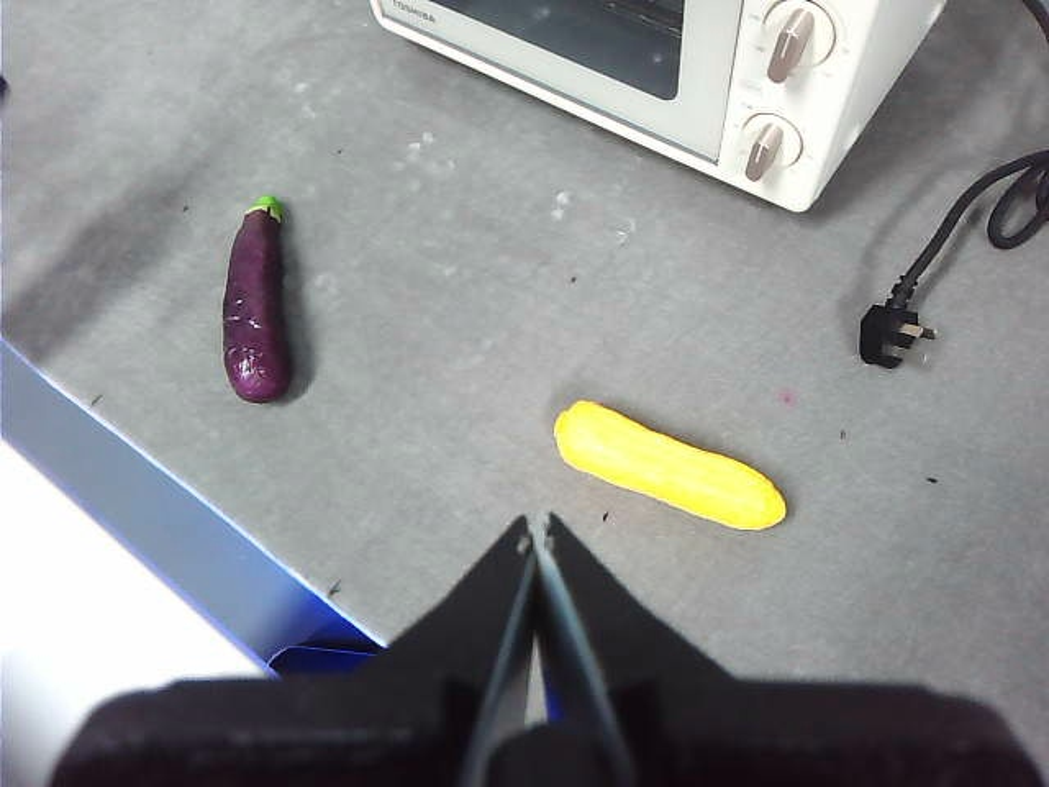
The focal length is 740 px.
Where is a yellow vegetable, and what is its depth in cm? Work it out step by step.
Position in the image: (667, 464)
Endpoints: (554, 423), (783, 516)
Span in pixels = √((783 - 554)² + (516 - 423)²) = 247 px
Physical span ≈ 13.5 cm
Depth = focal length · physical span / span in pixels = 740 · 13.5 / 247 = 40.4 cm
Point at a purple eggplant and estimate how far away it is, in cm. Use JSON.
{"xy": [256, 302], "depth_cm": 47.1}
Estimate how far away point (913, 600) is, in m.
0.394
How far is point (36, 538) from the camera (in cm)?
45.4
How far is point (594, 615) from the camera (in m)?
0.093
